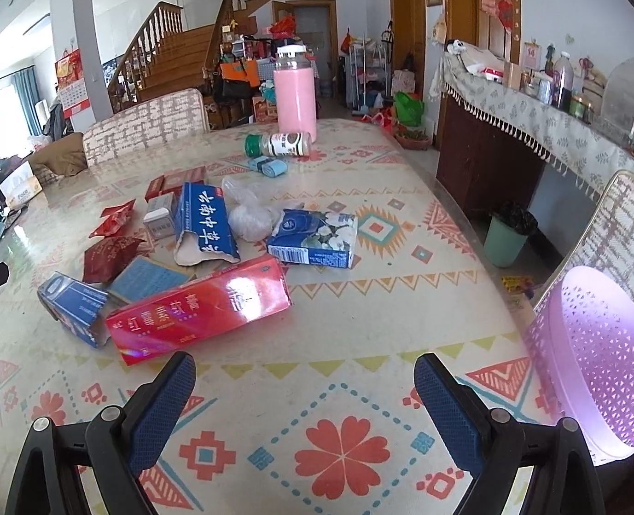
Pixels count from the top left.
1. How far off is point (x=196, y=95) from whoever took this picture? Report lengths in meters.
0.592 meters
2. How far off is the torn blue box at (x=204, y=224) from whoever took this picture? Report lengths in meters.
0.263 meters
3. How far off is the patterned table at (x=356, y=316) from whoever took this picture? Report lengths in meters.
0.208 meters
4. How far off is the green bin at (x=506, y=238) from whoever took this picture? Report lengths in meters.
1.163 meters
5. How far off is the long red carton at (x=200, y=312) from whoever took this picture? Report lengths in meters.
0.177 meters
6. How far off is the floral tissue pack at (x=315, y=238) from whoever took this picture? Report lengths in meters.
0.237 meters
